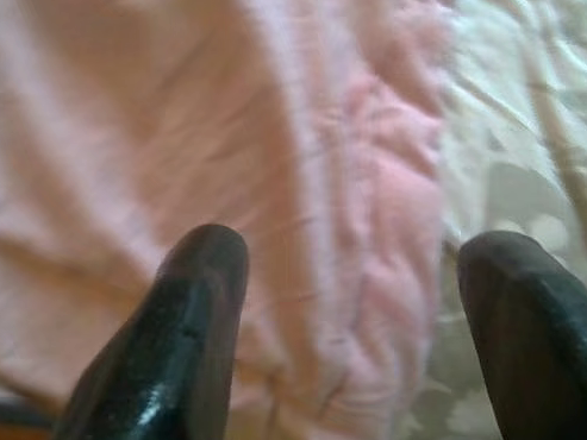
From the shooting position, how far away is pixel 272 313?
215mm

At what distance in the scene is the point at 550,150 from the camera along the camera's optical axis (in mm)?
266

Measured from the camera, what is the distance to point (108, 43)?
0.698 ft

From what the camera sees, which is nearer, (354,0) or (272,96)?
(272,96)

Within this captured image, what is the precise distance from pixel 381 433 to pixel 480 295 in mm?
175

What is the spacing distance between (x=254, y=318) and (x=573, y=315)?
0.165 metres

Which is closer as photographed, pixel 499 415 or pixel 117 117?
pixel 499 415

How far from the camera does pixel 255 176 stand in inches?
8.14

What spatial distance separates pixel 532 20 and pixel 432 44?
86 mm

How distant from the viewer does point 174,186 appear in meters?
0.210

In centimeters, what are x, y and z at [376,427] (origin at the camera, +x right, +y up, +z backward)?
(4.2, -10.5, -23.8)

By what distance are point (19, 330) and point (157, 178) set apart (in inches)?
3.32

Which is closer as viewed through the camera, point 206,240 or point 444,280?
point 206,240

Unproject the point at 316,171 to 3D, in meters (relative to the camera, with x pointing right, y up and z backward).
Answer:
(0.010, 0.021, -0.210)

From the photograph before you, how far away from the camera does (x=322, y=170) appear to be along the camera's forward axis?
212mm

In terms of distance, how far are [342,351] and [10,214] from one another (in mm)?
155

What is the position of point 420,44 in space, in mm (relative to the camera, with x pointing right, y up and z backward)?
(68, 95, -254)

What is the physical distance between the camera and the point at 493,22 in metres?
0.287

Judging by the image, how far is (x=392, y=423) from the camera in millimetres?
242

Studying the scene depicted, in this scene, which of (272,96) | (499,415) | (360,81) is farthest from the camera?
(360,81)

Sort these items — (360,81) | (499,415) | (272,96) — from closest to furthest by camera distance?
(499,415)
(272,96)
(360,81)

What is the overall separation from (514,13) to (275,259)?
0.222 m

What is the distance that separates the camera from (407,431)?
0.857ft
